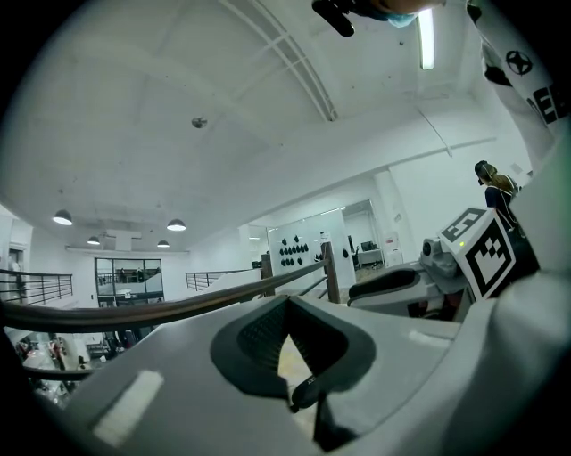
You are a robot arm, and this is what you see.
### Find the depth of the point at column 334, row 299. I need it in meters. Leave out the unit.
1.783

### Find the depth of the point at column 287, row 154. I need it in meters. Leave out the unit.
2.524

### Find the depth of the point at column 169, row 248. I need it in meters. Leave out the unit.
4.461

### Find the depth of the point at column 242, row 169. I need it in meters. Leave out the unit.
3.241

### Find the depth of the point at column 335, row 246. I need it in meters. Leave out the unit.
3.800

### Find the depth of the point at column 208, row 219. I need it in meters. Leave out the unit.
3.937

